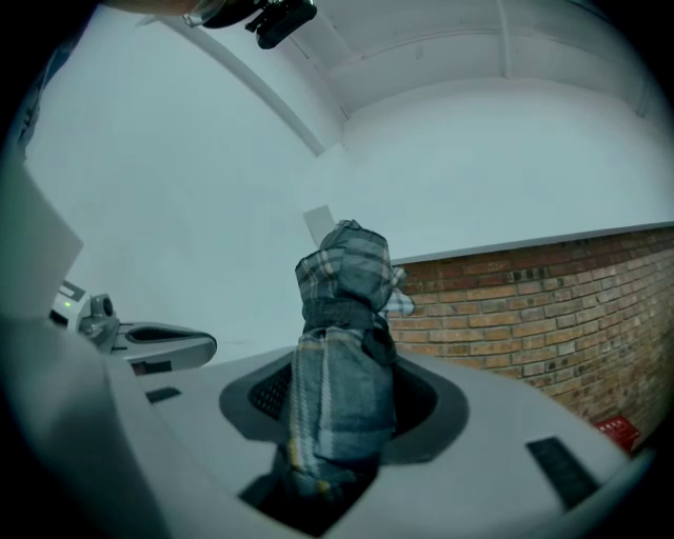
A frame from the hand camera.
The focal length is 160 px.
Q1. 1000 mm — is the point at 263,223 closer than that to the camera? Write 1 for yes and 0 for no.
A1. 1

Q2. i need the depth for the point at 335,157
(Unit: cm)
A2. Looks like 78.8 cm.

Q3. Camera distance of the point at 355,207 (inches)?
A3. About 33.8 in from the camera.

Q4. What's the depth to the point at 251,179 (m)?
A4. The camera is 0.505 m from the point at 251,179.

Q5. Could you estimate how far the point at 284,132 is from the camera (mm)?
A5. The depth is 671 mm.

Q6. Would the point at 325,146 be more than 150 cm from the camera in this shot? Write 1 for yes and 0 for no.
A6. 0

